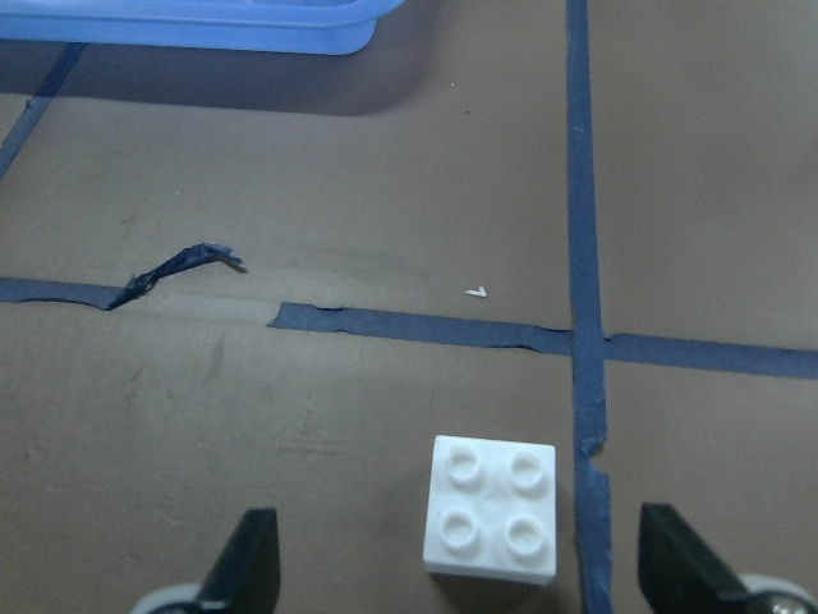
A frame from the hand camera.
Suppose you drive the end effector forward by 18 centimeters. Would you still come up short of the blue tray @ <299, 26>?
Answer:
no
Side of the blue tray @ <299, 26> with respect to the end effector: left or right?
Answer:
left
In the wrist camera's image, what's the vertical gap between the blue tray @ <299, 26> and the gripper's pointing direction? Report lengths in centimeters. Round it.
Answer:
Nudge it 16 centimeters up.
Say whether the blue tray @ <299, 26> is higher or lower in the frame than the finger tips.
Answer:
The blue tray @ <299, 26> is higher in the frame.
